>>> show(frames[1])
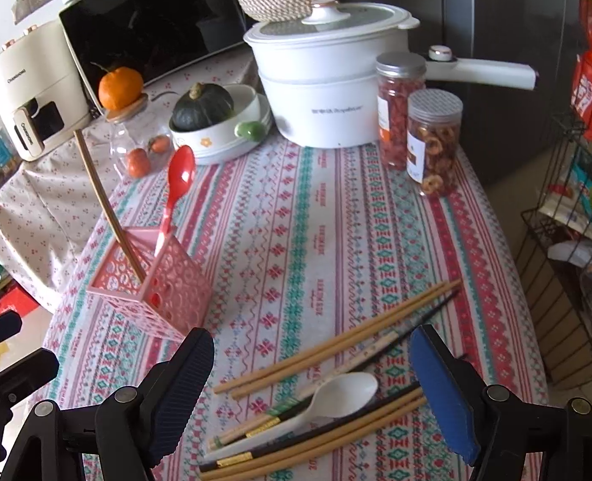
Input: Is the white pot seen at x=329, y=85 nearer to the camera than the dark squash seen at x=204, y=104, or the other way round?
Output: the white pot
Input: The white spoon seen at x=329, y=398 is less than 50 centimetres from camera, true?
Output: yes
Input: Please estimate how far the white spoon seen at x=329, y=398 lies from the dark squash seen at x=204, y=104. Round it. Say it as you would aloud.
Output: forty-three centimetres
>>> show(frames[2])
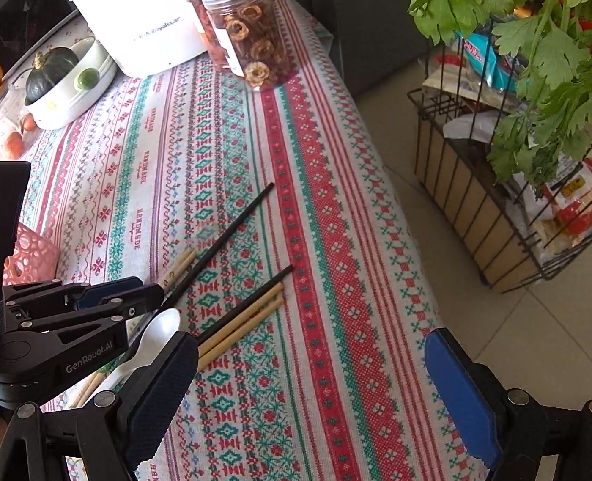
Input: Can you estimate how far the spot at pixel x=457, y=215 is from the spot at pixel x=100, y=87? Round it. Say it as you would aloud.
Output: fifty-nine centimetres
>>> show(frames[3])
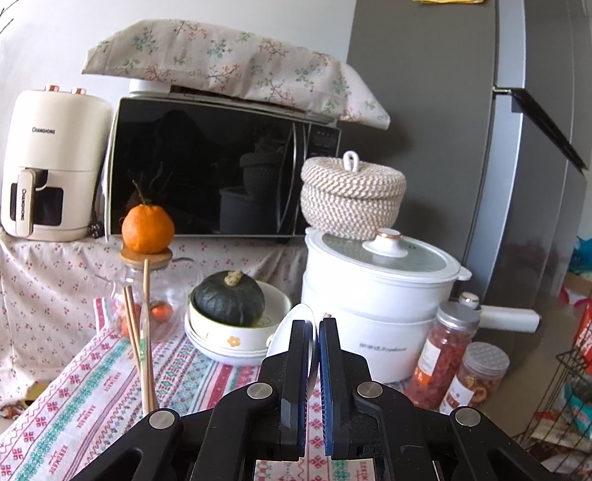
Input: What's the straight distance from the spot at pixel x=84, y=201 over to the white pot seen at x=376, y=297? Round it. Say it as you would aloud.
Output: fifty-eight centimetres
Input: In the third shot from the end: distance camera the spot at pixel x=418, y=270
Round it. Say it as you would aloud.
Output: thirty centimetres
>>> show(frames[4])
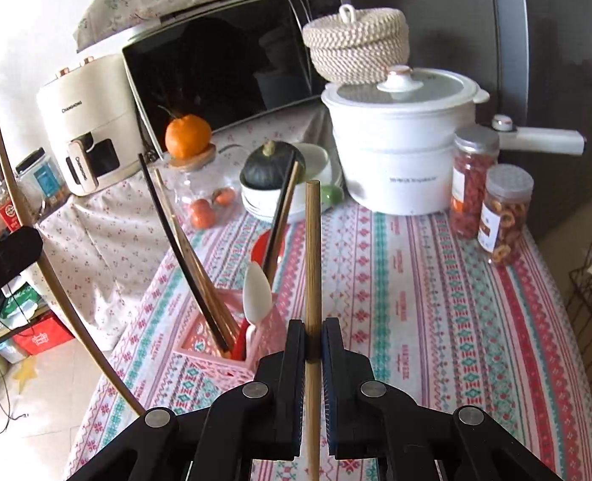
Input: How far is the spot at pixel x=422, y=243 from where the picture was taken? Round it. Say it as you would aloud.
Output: forty-two centimetres
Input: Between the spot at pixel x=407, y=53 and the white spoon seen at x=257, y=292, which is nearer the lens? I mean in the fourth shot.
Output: the white spoon seen at x=257, y=292
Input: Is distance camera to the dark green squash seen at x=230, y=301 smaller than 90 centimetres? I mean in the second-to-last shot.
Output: yes
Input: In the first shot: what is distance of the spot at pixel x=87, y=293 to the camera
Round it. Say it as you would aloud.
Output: thirty-seven centimetres
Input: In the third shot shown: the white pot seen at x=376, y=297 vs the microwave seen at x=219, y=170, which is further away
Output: the microwave
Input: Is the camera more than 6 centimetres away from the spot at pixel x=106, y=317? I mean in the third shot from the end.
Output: yes
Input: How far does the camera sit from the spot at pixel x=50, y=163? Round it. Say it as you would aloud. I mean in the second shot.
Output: thirty-four centimetres
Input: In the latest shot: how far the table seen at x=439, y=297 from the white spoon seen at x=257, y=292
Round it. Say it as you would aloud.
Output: twenty-three centimetres
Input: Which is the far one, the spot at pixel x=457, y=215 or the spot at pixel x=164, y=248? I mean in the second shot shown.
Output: the spot at pixel x=457, y=215
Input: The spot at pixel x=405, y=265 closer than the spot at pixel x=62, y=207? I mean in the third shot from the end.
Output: yes
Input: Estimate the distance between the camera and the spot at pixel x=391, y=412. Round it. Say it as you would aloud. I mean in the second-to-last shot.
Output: seven centimetres
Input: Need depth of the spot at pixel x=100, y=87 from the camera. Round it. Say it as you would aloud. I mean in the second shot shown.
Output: thirty-six centimetres
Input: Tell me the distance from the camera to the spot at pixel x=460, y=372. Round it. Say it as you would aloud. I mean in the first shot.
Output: eight centimetres
